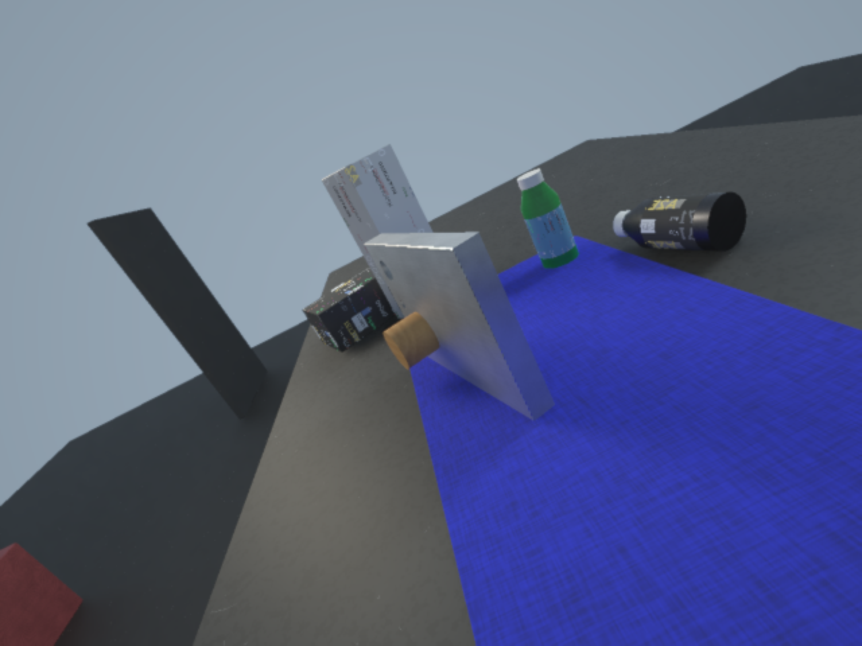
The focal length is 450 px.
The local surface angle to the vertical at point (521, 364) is 0°.
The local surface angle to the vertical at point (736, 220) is 0°.
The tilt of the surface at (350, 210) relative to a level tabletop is 90°.
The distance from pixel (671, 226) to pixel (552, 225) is 5.7in.
